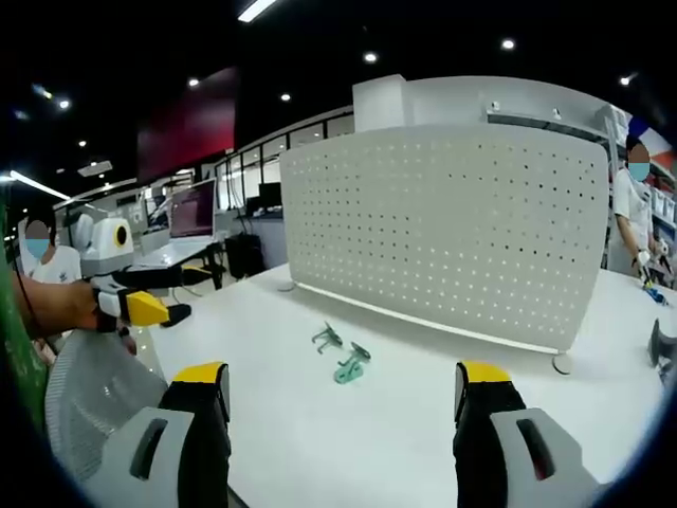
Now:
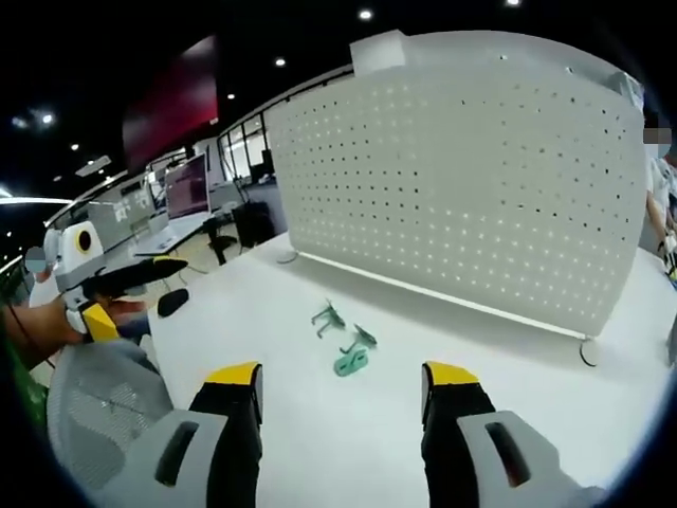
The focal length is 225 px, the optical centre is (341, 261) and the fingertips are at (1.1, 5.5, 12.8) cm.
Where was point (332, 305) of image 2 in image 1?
[331, 326]
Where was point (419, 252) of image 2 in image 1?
[407, 284]
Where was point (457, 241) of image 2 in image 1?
[439, 275]
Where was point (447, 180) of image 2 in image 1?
[433, 224]
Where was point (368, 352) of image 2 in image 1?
[363, 365]
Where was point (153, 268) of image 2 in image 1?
[180, 275]
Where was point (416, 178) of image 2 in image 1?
[408, 222]
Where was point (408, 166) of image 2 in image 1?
[403, 212]
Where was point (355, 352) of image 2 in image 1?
[352, 365]
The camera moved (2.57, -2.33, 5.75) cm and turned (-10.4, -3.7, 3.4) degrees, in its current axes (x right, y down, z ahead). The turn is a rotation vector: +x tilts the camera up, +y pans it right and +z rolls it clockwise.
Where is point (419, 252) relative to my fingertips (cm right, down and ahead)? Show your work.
In image 1: (407, 284)
Lens distortion: too large to triangulate
Depth ≈ 34.8 cm
Right of the camera ≈ 12.6 cm
Down from the camera ≈ -1.5 cm
From the fingertips = (right, down, depth) - fingertips = (12.6, -1.5, 34.8) - (1.1, 5.5, 12.8) = (11.5, -7.0, 22.0) cm
Between the fingers? no
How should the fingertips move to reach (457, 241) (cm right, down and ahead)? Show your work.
In image 1: (439, 275)
Lens distortion: too large to triangulate
Depth ≈ 29.4 cm
Right of the camera ≈ 16.8 cm
Down from the camera ≈ -2.9 cm
From the fingertips = (right, down, depth) - fingertips = (16.8, -2.9, 29.4) - (1.1, 5.5, 12.8) = (15.7, -8.4, 16.6) cm
Between the fingers? no
